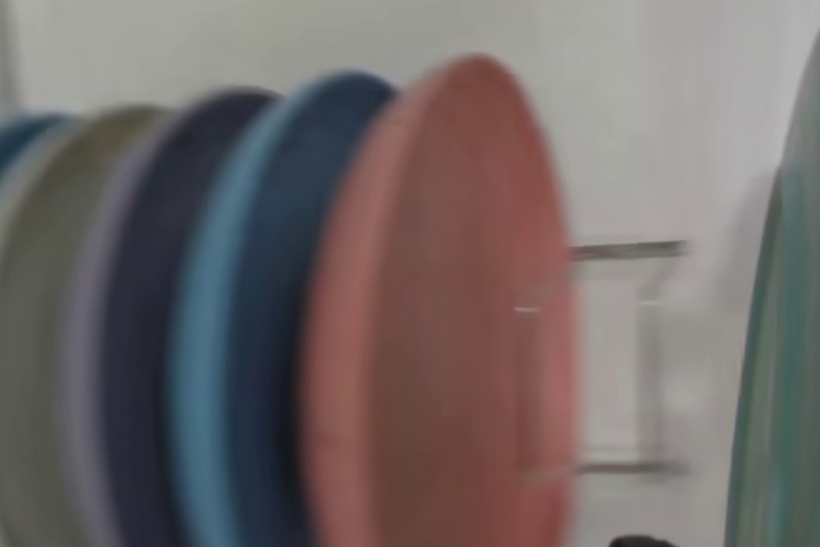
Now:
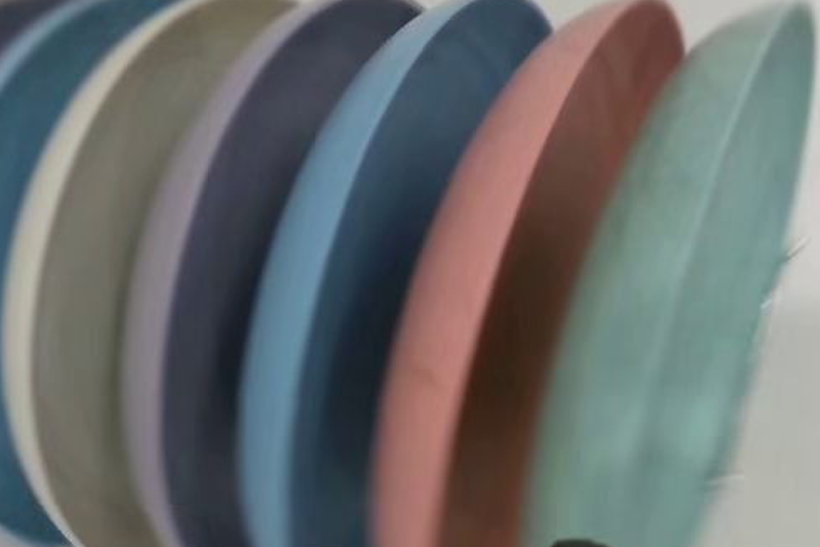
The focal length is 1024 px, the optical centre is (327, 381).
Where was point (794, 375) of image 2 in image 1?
[714, 350]
